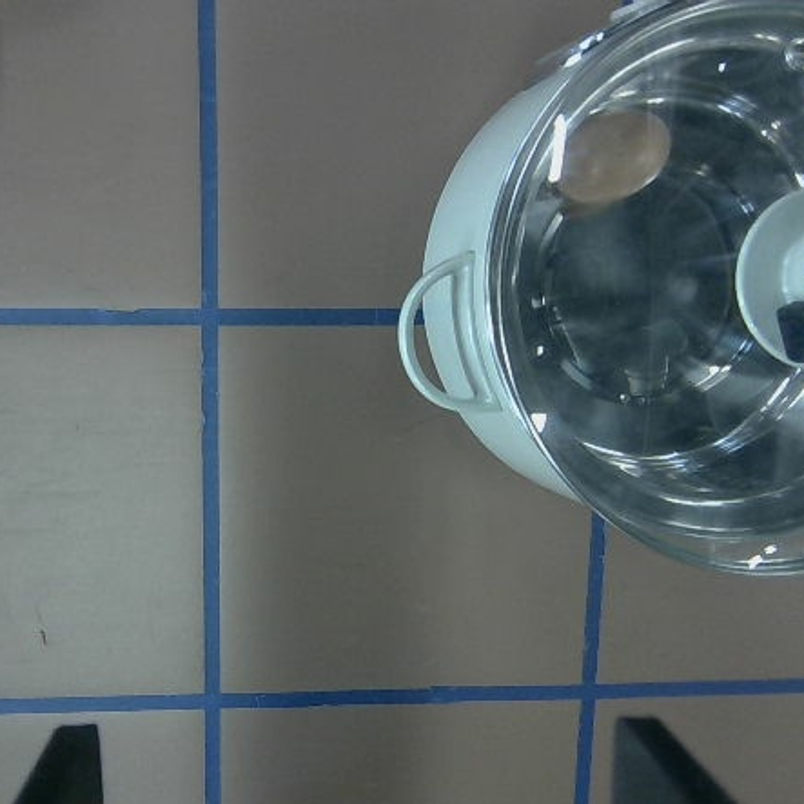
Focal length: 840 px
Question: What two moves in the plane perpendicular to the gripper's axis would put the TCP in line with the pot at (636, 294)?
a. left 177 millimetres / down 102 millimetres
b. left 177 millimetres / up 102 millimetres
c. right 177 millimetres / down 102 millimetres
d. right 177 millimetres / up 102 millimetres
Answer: d

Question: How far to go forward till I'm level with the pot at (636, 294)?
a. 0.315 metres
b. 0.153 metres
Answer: a

